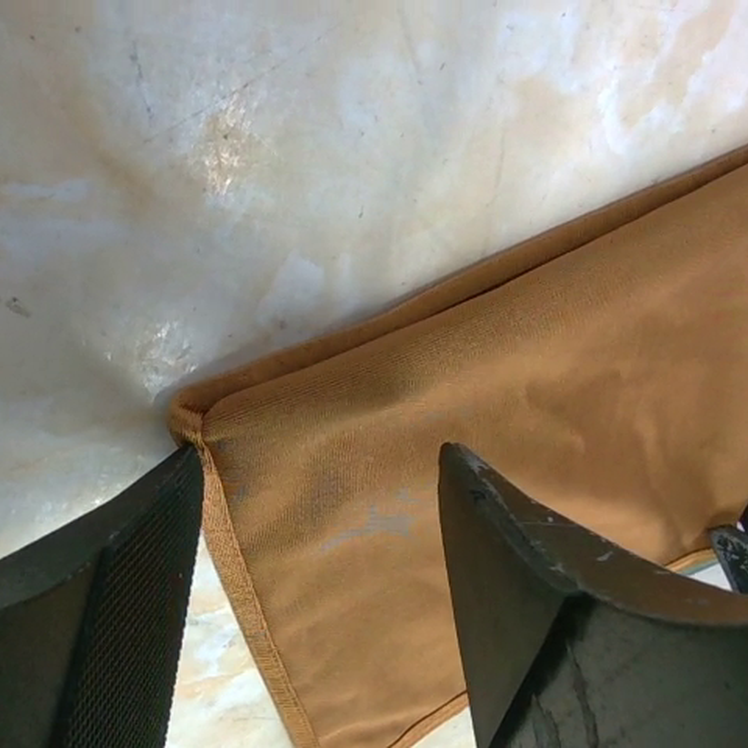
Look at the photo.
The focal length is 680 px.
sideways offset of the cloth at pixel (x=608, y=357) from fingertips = 3.5 in to the right.
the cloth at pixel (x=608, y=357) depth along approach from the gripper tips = 2.2 in.
